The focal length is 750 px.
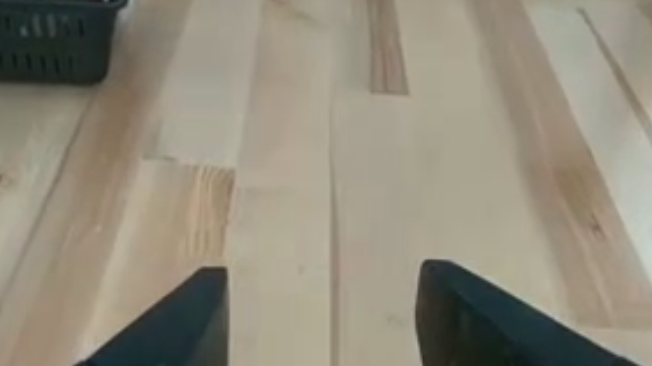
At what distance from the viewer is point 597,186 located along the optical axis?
0.373m

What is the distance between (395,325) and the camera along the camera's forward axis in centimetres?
28.6

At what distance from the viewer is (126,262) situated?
0.951 feet

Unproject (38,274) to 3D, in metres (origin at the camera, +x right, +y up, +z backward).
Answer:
(-0.110, -0.035, -0.279)

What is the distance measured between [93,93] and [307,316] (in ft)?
0.567

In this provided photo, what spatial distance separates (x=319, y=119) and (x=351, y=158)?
0.114 feet

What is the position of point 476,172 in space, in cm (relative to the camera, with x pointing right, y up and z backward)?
(7.1, 0.5, -36.8)

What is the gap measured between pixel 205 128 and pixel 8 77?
0.105 metres

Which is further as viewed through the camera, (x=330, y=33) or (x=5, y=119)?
(x=330, y=33)

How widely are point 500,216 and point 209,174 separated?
0.132 meters

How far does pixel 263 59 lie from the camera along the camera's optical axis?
424 mm

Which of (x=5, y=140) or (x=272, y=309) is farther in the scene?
(x=5, y=140)

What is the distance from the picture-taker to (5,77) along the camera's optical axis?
36.6cm

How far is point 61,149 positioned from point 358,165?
139 mm

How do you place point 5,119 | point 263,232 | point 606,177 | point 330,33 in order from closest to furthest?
point 263,232 < point 5,119 < point 606,177 < point 330,33

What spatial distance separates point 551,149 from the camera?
0.393 metres

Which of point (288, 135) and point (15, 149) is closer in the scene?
point (15, 149)

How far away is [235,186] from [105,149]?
0.064m

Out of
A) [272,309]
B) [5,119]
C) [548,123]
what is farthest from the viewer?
[548,123]

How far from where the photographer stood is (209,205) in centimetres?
32.3

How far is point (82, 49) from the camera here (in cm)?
35.6

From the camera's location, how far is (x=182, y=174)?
0.336 m

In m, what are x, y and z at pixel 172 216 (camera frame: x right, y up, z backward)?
(-0.065, -0.014, -0.315)
